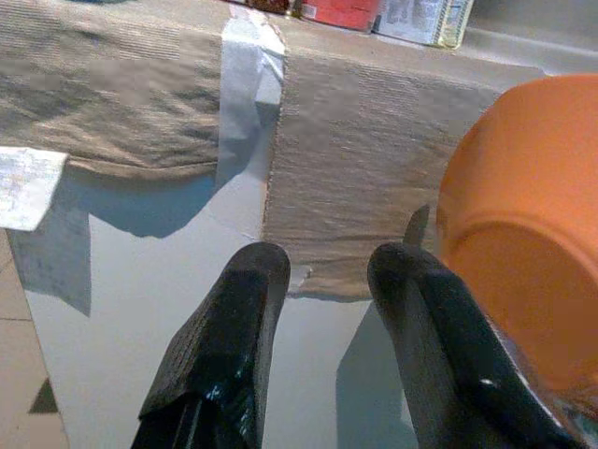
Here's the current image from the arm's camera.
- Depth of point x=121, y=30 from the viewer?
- It's 7.7 in away.
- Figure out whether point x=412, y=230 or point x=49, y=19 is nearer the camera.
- Point x=49, y=19 is closest.
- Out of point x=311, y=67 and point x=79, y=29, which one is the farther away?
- Point x=311, y=67, by depth.
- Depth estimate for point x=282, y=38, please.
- 8.8 in.
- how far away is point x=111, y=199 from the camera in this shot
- 10.8 in from the camera.
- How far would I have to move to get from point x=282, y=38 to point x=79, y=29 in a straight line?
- About 4.2 in apart.
